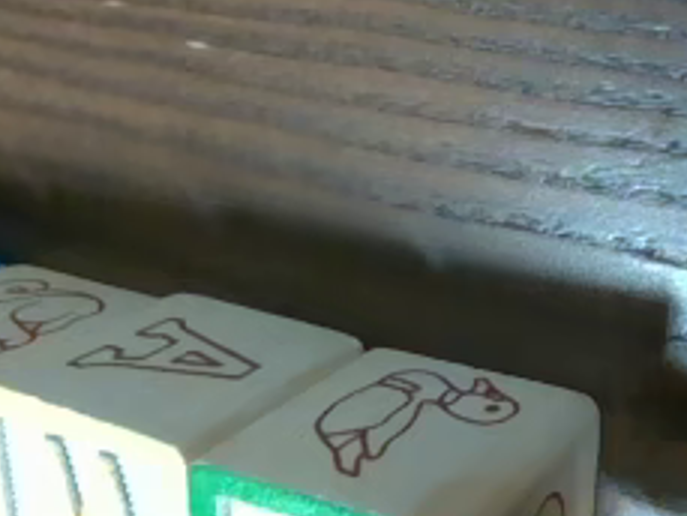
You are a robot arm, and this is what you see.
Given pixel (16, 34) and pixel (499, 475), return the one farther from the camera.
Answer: Pixel (16, 34)
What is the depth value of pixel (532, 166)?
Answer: 10.0 centimetres
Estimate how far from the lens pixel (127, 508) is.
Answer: 10.5 centimetres
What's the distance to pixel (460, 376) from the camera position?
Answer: 10.9 centimetres
